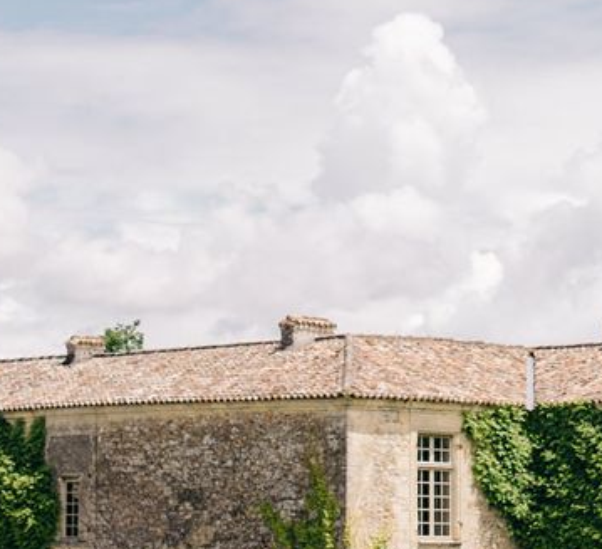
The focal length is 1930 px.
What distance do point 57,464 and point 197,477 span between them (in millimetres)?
4388

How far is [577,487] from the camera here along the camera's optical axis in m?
45.2

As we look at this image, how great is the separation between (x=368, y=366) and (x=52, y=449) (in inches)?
336

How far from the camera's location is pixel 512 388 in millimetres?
46921

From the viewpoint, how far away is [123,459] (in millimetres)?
47000

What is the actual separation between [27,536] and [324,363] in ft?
29.1

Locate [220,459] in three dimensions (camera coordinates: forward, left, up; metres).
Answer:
(45.43, 1.89, -4.34)

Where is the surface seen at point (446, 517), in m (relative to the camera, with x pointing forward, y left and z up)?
(45.17, -3.43, -5.72)

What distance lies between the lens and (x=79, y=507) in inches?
1880

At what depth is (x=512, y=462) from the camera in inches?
1796

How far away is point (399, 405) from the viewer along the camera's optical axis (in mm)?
44439

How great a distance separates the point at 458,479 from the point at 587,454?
123 inches

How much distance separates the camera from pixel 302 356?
153ft

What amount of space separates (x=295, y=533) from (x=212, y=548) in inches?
92.7

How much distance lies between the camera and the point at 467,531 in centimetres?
4496

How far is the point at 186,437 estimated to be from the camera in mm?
45974

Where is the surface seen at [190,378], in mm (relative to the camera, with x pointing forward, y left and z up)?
(47211, 2699, -2541)

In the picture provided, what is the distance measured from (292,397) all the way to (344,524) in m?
3.15
